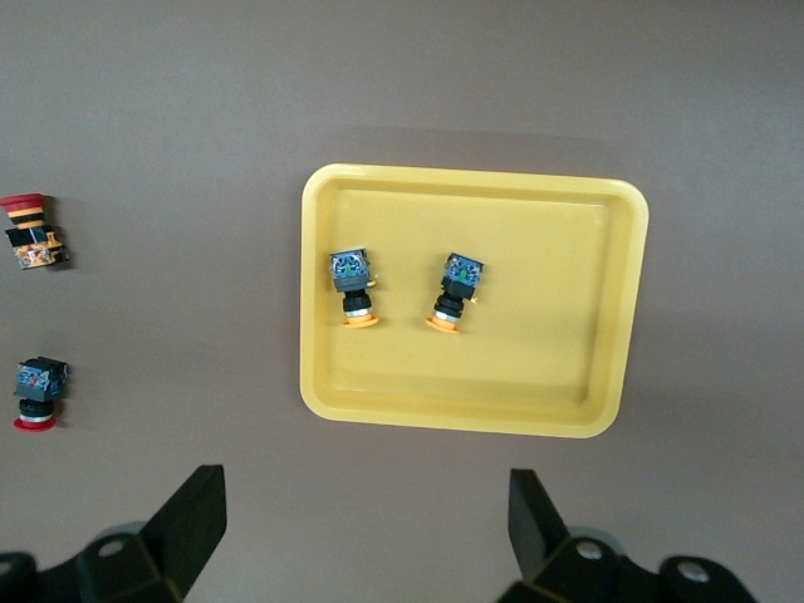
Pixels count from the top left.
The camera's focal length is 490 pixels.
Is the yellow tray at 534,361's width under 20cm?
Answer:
nope
